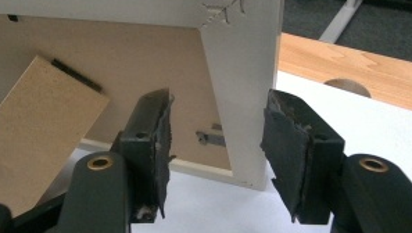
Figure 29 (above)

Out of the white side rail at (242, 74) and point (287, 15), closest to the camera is the white side rail at (242, 74).
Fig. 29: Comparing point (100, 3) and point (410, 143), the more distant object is point (410, 143).
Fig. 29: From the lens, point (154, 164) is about seven centimetres away.
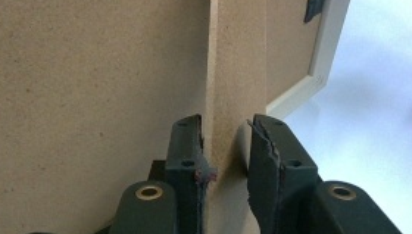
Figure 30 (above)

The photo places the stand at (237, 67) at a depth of twelve centimetres.
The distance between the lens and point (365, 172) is twenty-three centimetres.
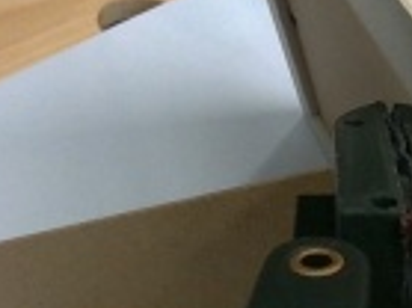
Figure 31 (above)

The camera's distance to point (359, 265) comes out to seven centimetres.
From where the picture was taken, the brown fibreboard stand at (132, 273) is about twenty centimetres away.
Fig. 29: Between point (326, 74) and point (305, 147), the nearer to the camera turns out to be point (305, 147).
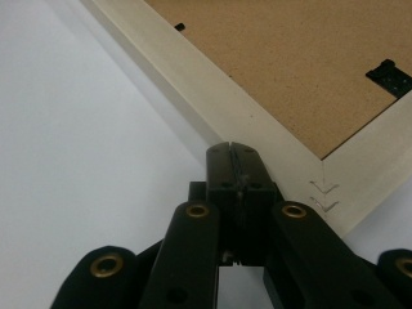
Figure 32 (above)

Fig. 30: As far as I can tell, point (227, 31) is eleven centimetres from the camera.
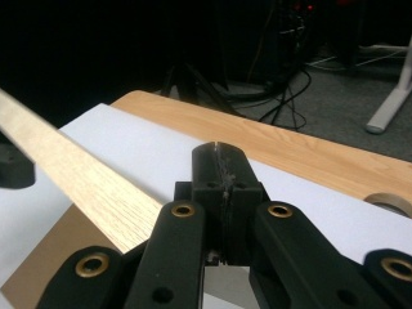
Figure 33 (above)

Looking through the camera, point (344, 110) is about one hundred forty-three centimetres away.
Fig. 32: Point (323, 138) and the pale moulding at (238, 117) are three centimetres apart.
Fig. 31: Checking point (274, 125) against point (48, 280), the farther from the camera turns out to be point (274, 125).
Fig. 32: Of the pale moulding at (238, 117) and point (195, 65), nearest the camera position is the pale moulding at (238, 117).
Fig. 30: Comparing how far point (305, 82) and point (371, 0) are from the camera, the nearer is point (305, 82).
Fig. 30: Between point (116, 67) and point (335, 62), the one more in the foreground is point (116, 67).
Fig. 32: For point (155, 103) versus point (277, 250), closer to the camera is point (277, 250).
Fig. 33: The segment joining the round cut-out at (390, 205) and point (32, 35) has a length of one hundred eleven centimetres.
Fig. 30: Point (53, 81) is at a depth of thirteen centimetres.
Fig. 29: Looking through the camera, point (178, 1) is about eight centimetres away.
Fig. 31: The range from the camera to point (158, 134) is thirty-three centimetres.
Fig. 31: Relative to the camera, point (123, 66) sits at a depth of thirty-six centimetres.
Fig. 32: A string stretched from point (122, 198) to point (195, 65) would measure seven centimetres.
